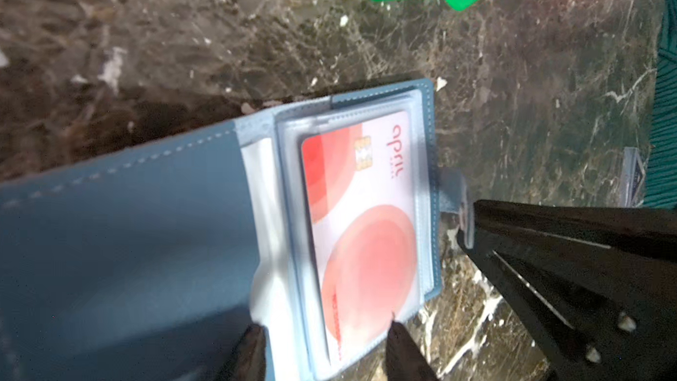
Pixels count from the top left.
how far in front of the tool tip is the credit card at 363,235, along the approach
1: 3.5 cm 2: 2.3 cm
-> 1
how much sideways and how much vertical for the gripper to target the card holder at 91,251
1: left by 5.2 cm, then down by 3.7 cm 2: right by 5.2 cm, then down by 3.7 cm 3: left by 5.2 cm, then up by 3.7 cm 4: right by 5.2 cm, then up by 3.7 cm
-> 3
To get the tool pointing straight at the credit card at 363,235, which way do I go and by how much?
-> right by 1.5 cm, then up by 0.7 cm
